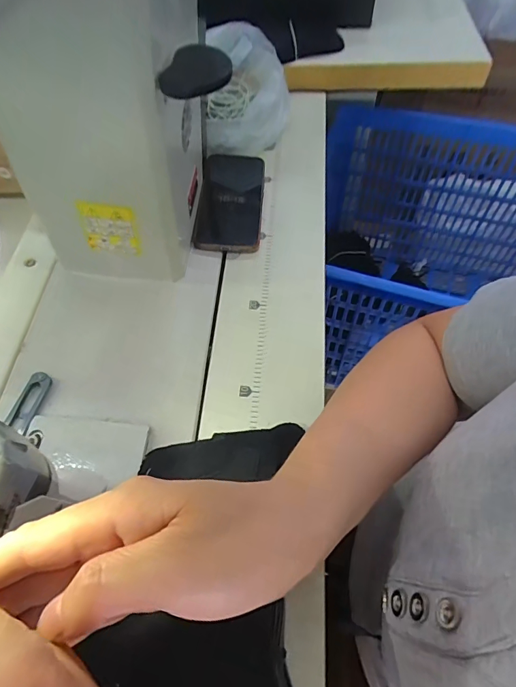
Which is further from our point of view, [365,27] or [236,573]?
[365,27]

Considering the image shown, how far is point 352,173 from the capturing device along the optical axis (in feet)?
3.140

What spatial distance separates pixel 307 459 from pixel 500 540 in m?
0.090

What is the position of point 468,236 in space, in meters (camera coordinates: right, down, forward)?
(0.525, -0.268, 1.019)

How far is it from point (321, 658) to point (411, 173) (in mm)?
938

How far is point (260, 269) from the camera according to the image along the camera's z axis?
0.464m

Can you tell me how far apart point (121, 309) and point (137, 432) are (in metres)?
0.130

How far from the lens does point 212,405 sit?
0.379 metres

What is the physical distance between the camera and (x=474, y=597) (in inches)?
6.83

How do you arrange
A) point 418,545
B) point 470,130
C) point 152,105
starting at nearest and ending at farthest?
point 418,545, point 152,105, point 470,130

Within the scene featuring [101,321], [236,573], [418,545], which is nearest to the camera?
[236,573]

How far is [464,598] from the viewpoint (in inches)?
7.03

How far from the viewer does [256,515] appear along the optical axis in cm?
16.1

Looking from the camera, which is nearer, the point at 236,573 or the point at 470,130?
the point at 236,573

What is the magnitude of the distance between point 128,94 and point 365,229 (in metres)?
0.931

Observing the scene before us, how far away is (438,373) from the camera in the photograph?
294 mm

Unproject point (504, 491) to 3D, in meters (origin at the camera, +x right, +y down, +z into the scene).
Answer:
(0.112, 0.067, 0.186)

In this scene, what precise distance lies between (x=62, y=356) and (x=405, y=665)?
0.350m

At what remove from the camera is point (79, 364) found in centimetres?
38.4

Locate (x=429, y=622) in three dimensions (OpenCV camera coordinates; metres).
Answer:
(0.079, 0.129, 0.188)

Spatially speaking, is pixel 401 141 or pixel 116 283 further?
pixel 401 141

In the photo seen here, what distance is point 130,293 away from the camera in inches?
16.70

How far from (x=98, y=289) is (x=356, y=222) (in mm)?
838
